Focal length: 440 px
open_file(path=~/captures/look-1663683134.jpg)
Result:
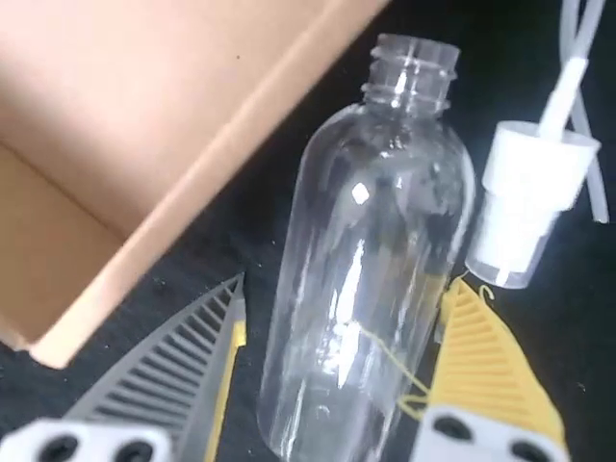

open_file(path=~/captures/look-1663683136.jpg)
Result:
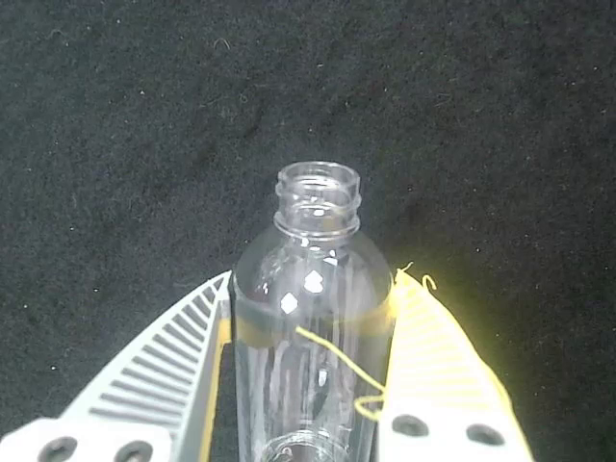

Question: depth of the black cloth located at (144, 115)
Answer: 185 mm

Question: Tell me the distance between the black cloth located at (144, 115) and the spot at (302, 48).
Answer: 71 mm

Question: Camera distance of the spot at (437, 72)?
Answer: 169 mm

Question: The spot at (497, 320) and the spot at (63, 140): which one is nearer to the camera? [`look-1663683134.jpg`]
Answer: the spot at (497, 320)

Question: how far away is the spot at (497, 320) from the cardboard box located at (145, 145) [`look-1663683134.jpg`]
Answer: 113 mm

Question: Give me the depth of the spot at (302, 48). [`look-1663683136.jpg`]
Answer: 176 mm

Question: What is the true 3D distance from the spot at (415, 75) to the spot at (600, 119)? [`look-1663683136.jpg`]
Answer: 70 mm

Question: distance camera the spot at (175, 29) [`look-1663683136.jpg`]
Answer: 182 mm

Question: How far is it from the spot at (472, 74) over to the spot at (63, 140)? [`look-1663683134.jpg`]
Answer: 128 mm

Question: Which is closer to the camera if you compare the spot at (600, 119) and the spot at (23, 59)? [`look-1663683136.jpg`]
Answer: the spot at (600, 119)

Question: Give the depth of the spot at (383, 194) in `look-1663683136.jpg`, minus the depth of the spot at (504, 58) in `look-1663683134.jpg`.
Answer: 50 mm

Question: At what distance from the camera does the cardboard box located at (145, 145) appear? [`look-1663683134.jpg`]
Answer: 140 mm

